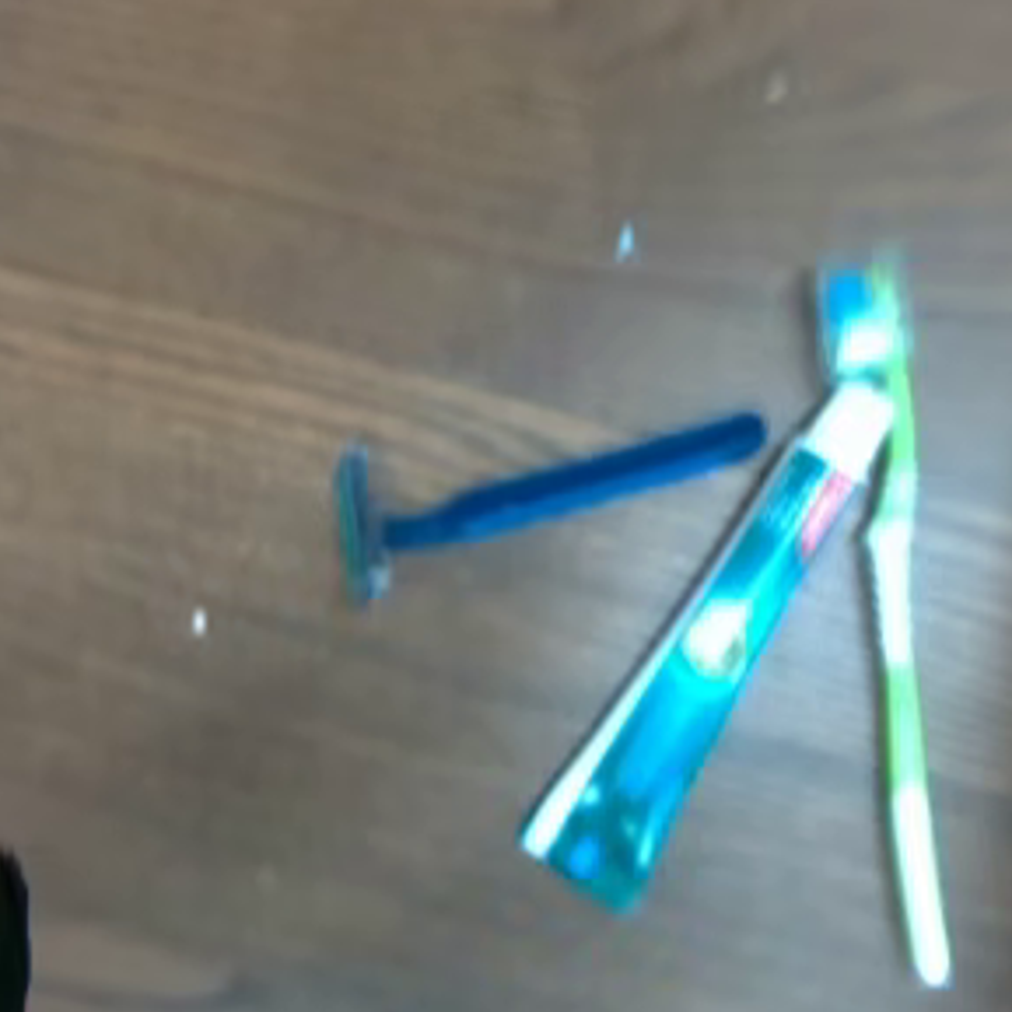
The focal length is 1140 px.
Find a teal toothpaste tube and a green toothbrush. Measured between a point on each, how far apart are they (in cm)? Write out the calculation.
Teal toothpaste tube: at (597, 831), depth: about 28.8 cm
Green toothbrush: at (859, 292), depth: about 30.6 cm
Offset across the image: about 15.7 cm
Depth offset = 30.6 - 28.8 = 1.8 cm
Straight-line distance = sqrt(offset across the image^2 + depth offset^2) = sqrt(15.7^2 + 1.8^2) = 15.8 cm
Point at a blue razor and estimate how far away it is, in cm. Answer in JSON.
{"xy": [565, 488], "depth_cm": 30.3}
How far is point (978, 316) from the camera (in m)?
0.318
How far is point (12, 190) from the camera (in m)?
0.316
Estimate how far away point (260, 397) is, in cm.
30.9
